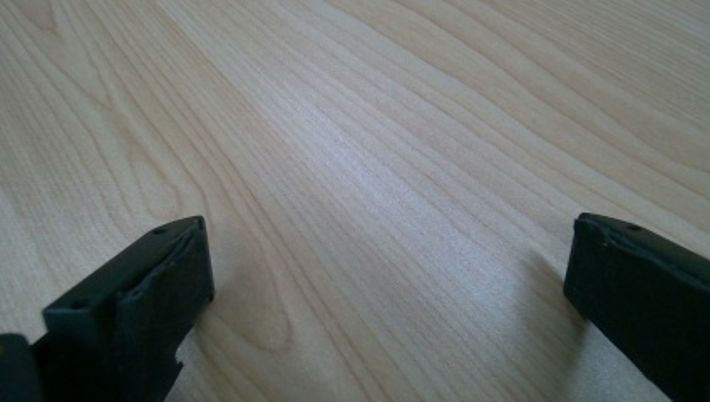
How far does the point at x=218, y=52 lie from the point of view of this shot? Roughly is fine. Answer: about 0.14 m
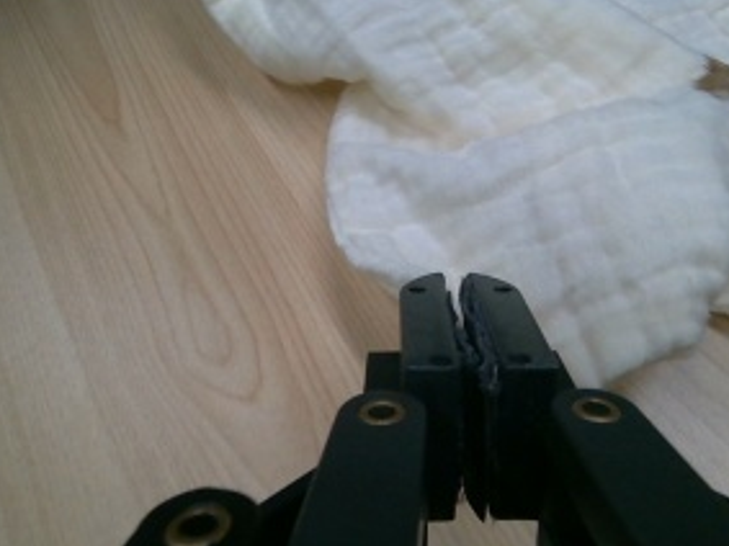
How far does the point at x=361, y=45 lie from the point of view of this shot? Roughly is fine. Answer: about 0.18 m
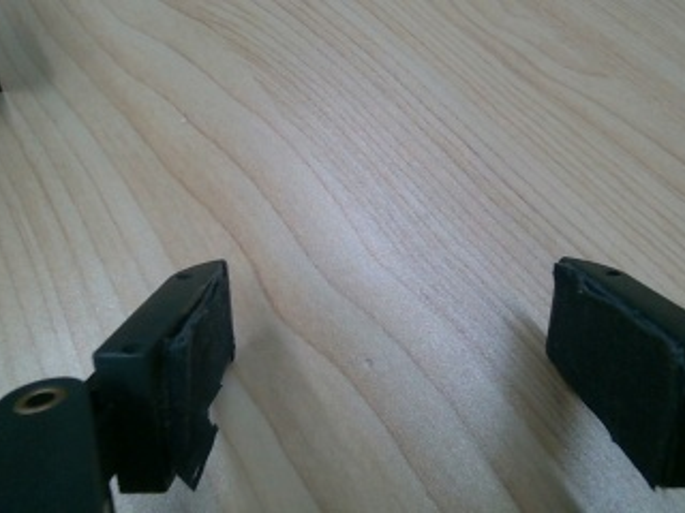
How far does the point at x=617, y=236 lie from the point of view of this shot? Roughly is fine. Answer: about 0.12 m
